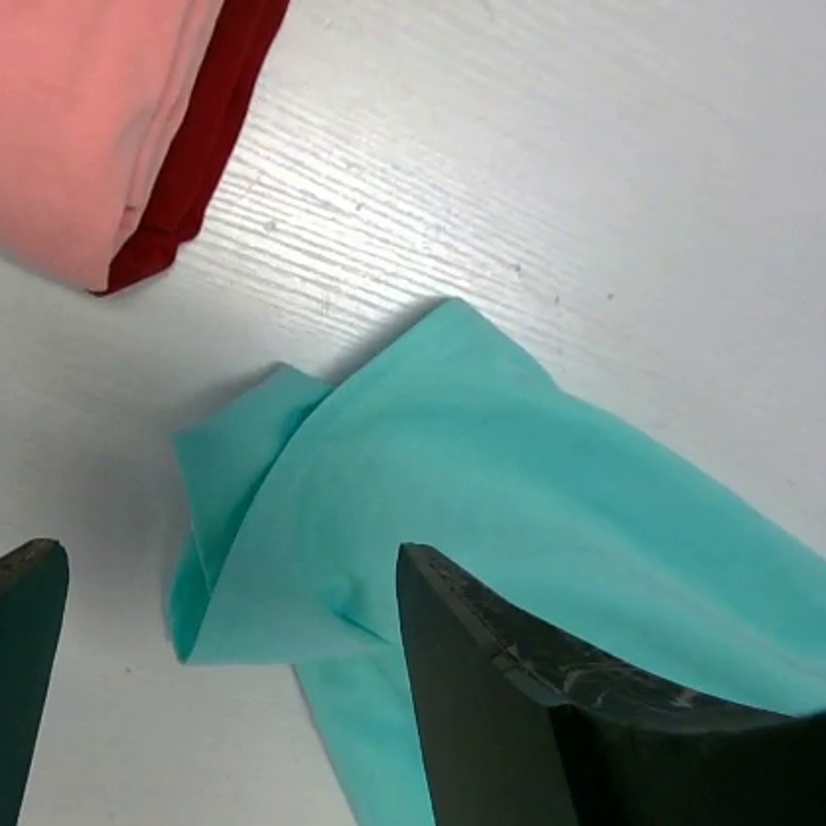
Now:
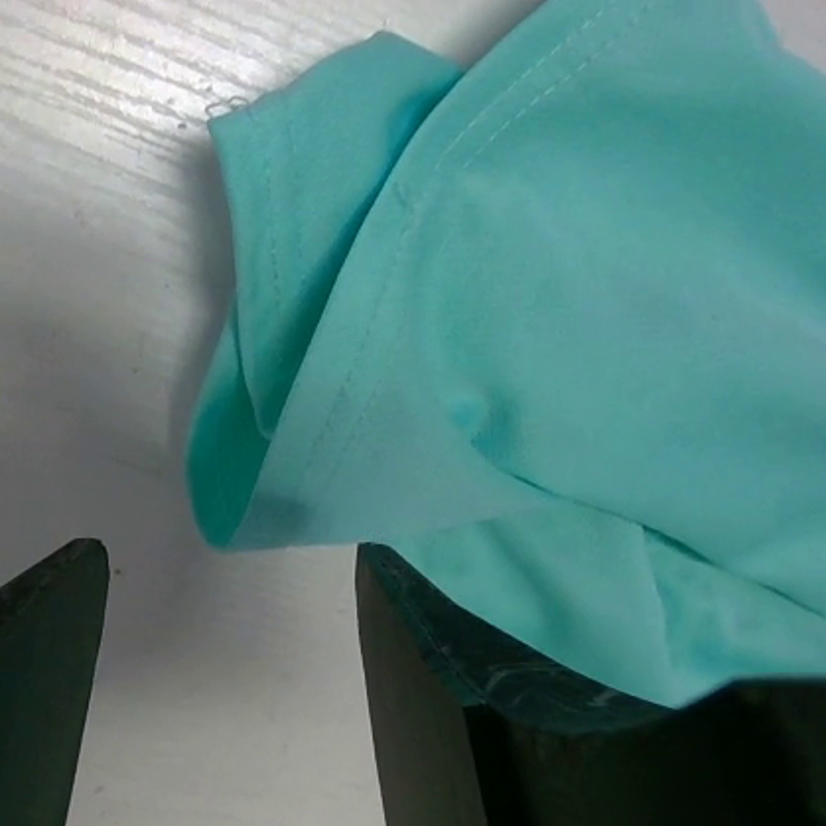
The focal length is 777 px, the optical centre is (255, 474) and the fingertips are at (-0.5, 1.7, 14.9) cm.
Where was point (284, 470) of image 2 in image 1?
[221, 617]
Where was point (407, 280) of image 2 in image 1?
[291, 516]
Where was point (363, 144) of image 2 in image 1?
[264, 437]
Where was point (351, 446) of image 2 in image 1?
[263, 607]
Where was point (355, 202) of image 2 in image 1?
[260, 467]
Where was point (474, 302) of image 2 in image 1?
[338, 527]
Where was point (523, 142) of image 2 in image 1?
[370, 431]
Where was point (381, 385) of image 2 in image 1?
[279, 573]
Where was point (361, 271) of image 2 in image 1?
[263, 507]
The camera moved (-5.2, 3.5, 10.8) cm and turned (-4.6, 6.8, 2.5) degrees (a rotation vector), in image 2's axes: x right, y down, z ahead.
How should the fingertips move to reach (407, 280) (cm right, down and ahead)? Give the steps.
In image 1: (291, 516)
Lens distortion: small
Without the rotation = (291, 516) rotated by (4.6, -6.8, -2.5) degrees = (199, 454)
Parallax in x = 199 - 407 = -208 px
Pixels from centre = 199 - 255 = -56 px
Depth = (focal length × move right - pixels from centre × move ahead) / parallax = (777 × (-5.2) - (-56) × 10.8) / (-208) = (-4040.4 - (-604.8)) / (-208) = -3435.6 / (-208) = 16.5 cm
Right of the camera = (x - centre x) × depth / focal length = (407 - 255) × 16.5 / 777 = 3.2 cm
Down from the camera = (y - centre y) × depth / focal length = (280 - 474) × 16.5 / 777 = -4.1 cm
Offset = (right, down, depth) - fingertips = (3.2, -4.1, 16.5) - (-0.5, 1.7, 14.9) = (3.7, -5.8, 1.6) cm
If I closed now, would that point be between the fingertips? no
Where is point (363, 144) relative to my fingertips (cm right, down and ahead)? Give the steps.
In image 1: (264, 437)
Lens distortion: small
Without the rotation = (264, 437) rotated by (4.6, -6.8, -2.5) degrees = (168, 375)
Parallax in y = 375 - 144 = 231 px
Pixels from centre = 375 - 474 = -99 px
Depth = (focal length × move down - pixels from centre × move ahead) / parallax = (777 × 3.5 - (-99) × 10.8) / 231 = (2719.5 - (-1069.2)) / 231 = 3788.7 / 231 = 16.4 cm
Right of the camera = (x - centre x) × depth / focal length = (363 - 255) × 16.4 / 777 = 2.3 cm
Down from the camera = (y - centre y) × depth / focal length = (144 - 474) × 16.4 / 777 = -7.0 cm
Offset = (right, down, depth) - fingertips = (2.3, -7.0, 16.4) - (-0.5, 1.7, 14.9) = (2.8, -8.7, 1.5) cm
If I closed now, would that point be between the fingertips? no
